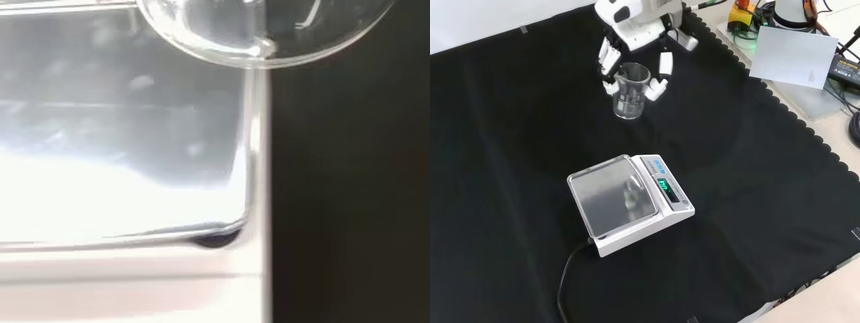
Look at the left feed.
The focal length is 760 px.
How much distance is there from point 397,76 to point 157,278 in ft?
0.559

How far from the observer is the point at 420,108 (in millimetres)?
376

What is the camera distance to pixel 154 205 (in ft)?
1.020

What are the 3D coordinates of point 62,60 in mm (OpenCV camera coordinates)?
(-77, -50, 378)

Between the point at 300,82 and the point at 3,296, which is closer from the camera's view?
the point at 3,296

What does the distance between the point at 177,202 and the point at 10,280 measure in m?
0.075

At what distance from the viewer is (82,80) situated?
0.367 meters

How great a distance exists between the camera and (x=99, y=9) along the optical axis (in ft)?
1.316

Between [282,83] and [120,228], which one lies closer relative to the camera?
[120,228]

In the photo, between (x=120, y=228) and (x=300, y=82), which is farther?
(x=300, y=82)

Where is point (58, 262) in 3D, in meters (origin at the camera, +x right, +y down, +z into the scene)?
(-0.065, 0.041, 0.315)

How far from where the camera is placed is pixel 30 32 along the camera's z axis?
0.396 m

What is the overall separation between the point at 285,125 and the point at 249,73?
0.124ft

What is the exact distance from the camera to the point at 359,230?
33.6 centimetres

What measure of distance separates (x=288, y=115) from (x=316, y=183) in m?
0.044

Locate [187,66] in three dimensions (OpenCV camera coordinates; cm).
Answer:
(-1.3, -4.5, 36.4)

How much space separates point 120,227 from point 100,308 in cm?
3.2

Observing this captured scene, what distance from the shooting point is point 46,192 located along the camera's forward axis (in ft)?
1.060

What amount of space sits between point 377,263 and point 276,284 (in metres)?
0.043

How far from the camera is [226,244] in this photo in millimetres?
304

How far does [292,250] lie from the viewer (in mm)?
332
